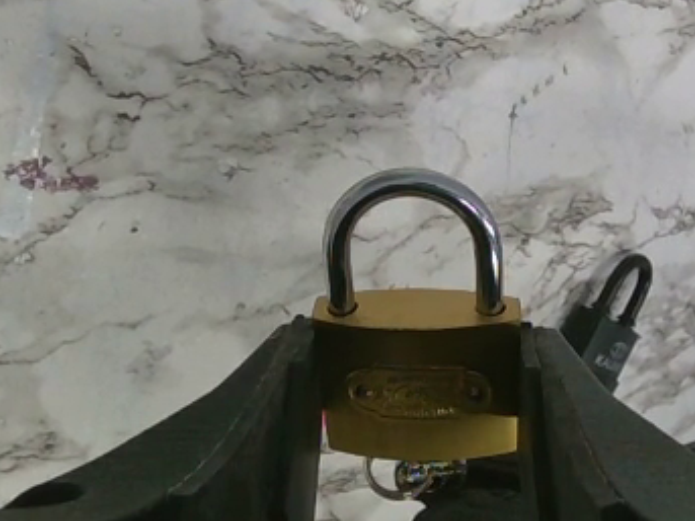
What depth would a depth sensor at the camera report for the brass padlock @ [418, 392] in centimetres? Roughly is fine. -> 14 cm.
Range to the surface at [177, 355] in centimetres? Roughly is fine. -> 29 cm.
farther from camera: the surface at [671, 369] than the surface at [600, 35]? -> Yes.
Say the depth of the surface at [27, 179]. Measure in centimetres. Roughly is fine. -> 24 cm.
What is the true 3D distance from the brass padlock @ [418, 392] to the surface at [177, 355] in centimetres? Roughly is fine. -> 17 cm.
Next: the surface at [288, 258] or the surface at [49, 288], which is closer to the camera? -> The surface at [49, 288].
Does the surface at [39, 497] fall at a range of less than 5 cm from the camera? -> No.
